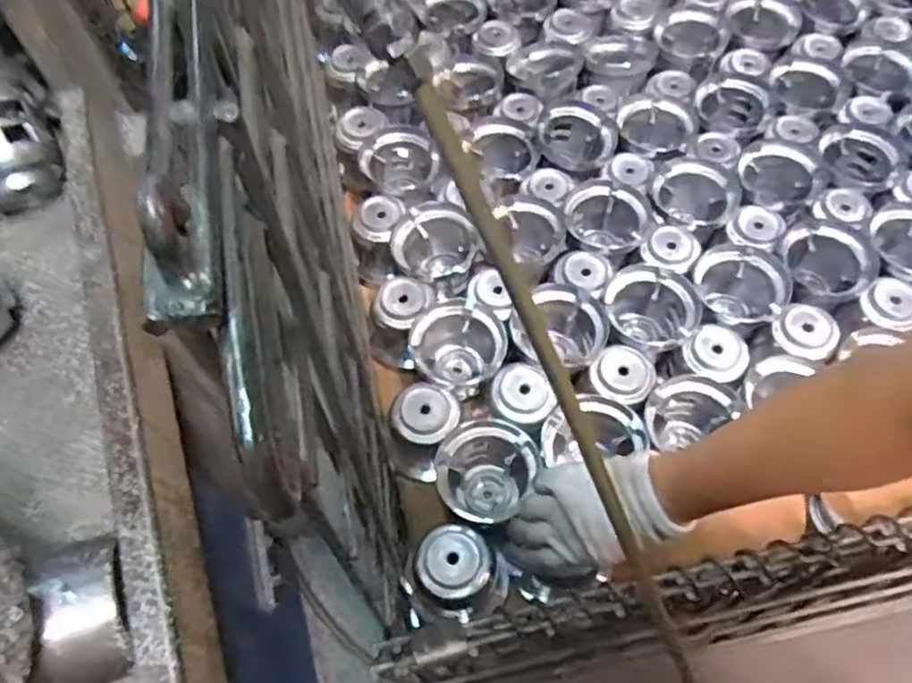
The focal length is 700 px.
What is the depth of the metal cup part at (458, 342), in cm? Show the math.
Opposite edges: (408, 342), (508, 342)
True size ≈ 10.2 cm
Size in the image = 508 - 408 = 100 px
Distance from the camera = focal length · true size / size in the image = 700 · 10.2 / 100 = 71.4 cm
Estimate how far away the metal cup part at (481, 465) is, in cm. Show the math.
Opposite edges: (489, 418), (489, 526)
True size ≈ 10.2 cm
Size in the image = 526 - 418 = 108 px
Distance from the camera = focal length · true size / size in the image = 700 · 10.2 / 108 = 66.1 cm
